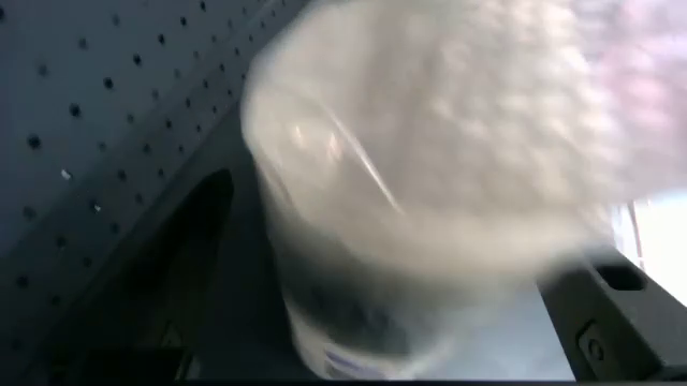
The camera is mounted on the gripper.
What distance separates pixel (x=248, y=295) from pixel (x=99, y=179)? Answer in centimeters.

I'd say 11.5 centimeters.

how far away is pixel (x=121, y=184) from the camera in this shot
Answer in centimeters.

Roughly 22.7 centimeters.

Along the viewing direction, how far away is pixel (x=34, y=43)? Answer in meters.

Looks like 0.172 meters.

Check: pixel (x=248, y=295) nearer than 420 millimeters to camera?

yes

